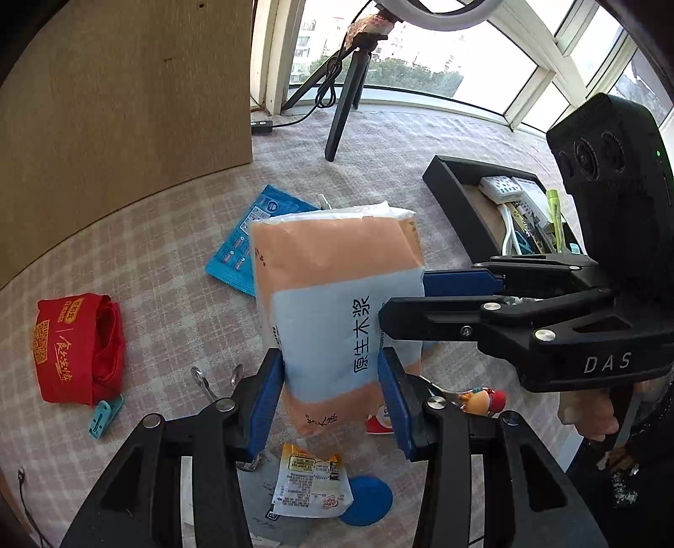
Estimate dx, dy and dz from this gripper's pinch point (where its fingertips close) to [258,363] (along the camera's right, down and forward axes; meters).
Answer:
(-0.061, 0.029, 0.067)

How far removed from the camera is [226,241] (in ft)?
0.731

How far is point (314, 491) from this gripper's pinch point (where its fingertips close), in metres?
0.115

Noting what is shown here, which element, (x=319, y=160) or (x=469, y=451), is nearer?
(x=469, y=451)

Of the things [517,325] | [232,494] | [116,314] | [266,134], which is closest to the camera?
[232,494]

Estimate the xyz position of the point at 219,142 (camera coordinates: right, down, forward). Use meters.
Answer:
(-0.127, -0.161, 0.237)

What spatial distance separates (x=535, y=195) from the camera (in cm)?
36.6

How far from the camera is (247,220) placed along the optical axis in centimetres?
24.0

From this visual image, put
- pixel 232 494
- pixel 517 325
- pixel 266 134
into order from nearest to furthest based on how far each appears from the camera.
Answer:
pixel 232 494
pixel 517 325
pixel 266 134

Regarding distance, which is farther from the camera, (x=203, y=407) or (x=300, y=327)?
(x=203, y=407)

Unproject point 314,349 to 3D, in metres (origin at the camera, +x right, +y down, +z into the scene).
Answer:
(-0.007, 0.026, 0.103)

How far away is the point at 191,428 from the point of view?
0.062 meters

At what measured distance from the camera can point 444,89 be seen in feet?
1.589

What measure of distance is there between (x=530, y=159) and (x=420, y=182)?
63.1 cm

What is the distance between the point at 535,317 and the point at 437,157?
1.021 ft

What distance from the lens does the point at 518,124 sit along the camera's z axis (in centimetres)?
64.7

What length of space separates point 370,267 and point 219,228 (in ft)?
0.640

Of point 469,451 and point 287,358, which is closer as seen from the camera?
point 469,451

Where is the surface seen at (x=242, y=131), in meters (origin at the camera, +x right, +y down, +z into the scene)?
(-0.103, -0.175, 0.244)

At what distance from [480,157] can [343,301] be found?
0.547 m

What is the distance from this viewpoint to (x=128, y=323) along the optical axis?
0.588 feet

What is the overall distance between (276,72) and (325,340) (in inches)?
14.59

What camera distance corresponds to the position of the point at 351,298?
102mm

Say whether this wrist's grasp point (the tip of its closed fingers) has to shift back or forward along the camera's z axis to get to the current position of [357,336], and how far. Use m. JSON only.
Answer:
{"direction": "back", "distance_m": 0.023}

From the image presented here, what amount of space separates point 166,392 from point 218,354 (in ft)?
0.195

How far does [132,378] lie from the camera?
0.531ft

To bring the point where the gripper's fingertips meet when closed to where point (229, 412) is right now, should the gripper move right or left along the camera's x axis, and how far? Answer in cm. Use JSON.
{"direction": "left", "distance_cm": 3.1}
